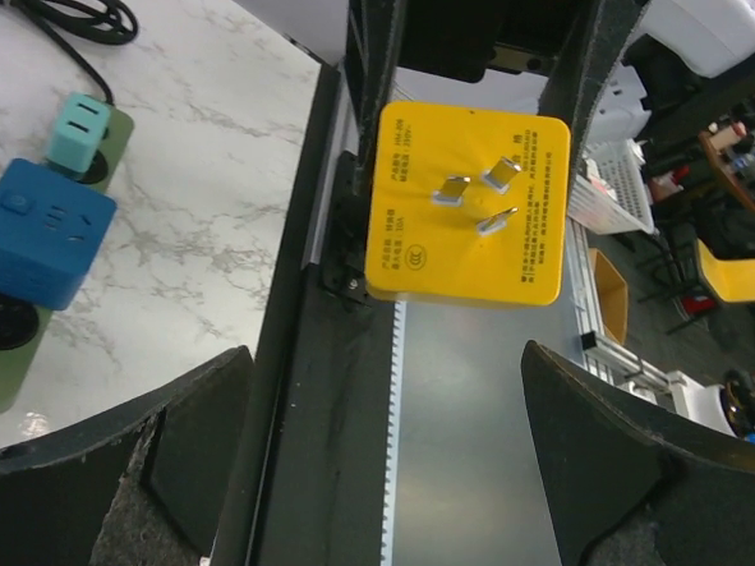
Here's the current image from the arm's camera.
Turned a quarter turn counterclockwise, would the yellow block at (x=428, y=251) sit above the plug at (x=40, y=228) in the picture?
yes
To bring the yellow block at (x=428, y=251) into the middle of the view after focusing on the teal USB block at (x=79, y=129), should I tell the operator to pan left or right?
right
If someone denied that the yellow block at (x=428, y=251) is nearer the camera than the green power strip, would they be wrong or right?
wrong
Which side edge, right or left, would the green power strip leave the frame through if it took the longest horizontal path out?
right
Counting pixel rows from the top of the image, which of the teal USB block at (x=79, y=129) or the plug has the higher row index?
the plug
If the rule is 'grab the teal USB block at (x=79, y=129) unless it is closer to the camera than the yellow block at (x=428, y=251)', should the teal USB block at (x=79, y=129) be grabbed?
yes
